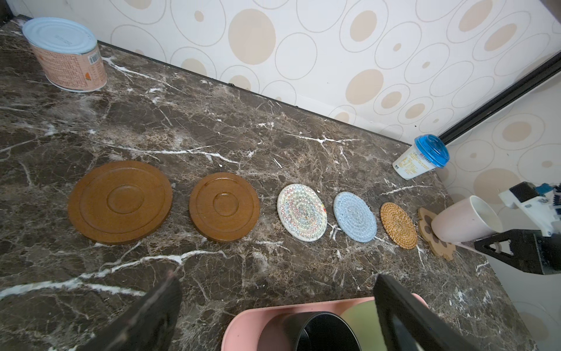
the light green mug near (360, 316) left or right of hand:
Right
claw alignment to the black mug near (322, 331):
Right by 5 centimetres, then down by 17 centimetres
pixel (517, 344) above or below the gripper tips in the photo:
Below
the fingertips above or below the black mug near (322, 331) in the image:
Above
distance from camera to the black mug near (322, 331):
23 centimetres
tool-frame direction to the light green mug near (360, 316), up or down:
Down
